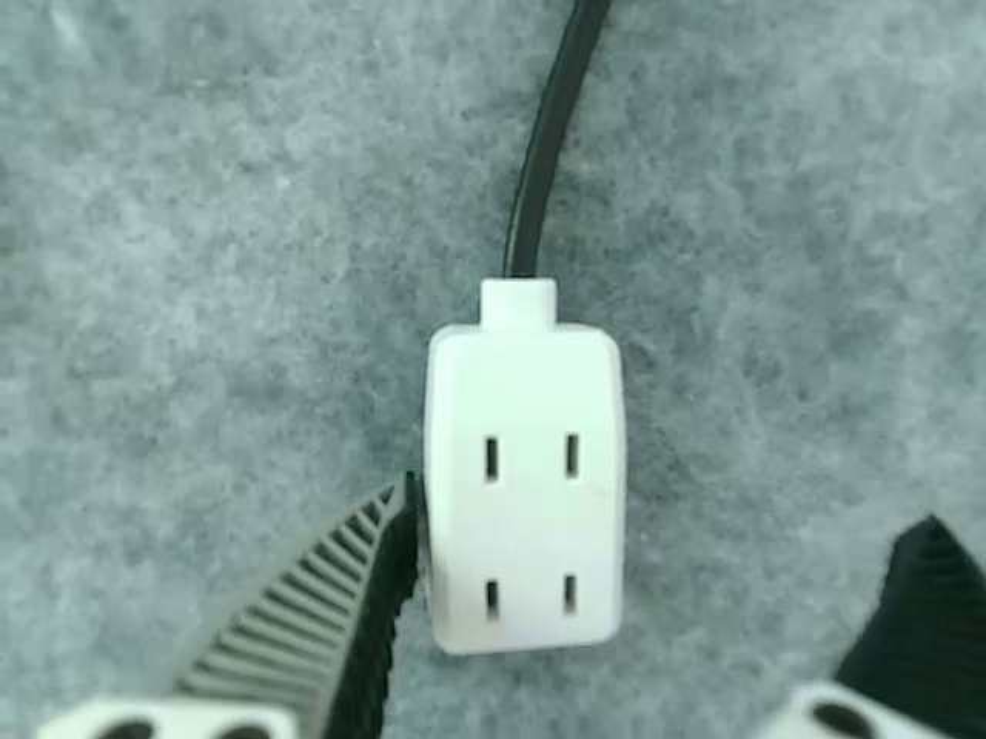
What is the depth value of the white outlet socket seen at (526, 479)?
3.9 inches.
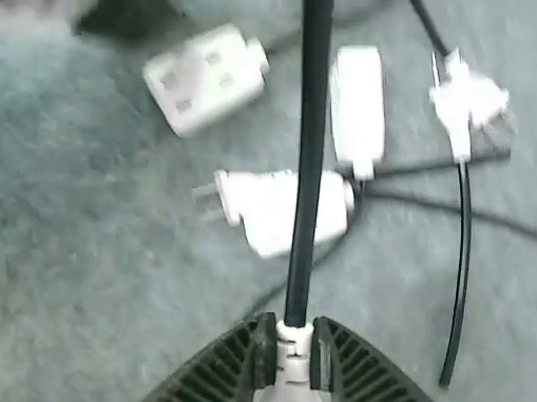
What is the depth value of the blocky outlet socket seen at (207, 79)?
9.5 inches.
